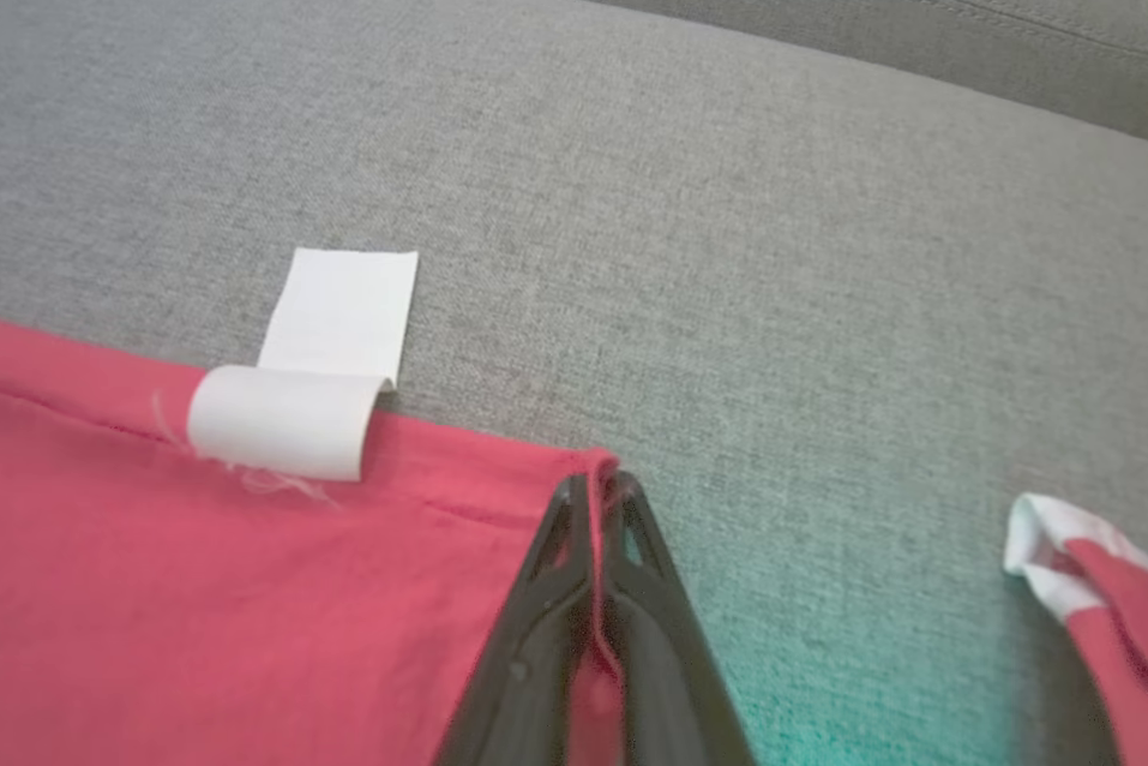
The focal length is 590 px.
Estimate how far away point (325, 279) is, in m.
0.12
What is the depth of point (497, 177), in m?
0.14
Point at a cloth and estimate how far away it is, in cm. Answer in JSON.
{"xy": [143, 646], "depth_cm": 8.5}
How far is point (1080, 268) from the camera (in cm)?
14.7
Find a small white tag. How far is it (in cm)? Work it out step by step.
Pixel: (335, 331)
Opposite edges: (280, 300), (406, 321)
Apparent span = √((406 - 280)² + (321 - 300)²) = 128 px
Real span ≈ 2.6 cm
Depth = focal length × real span / apparent span = 590 × 2.6 / 128 = 12.0 cm
